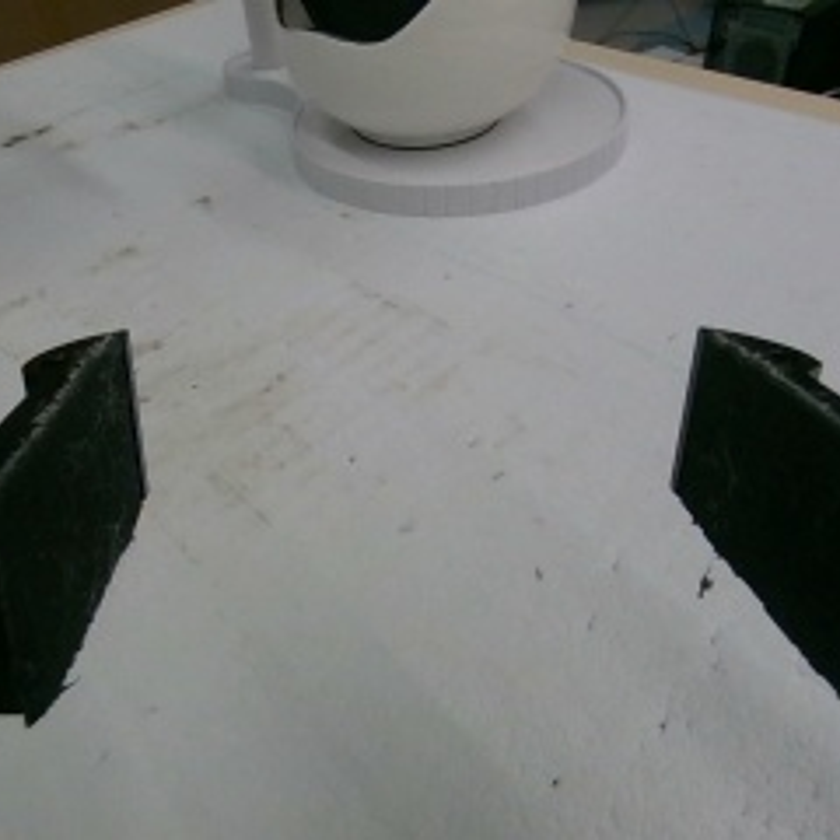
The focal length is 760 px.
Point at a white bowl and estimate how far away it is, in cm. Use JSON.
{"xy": [418, 89], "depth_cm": 31.6}
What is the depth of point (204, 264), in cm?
32.5
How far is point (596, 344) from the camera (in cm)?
26.0
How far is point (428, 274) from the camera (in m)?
0.301
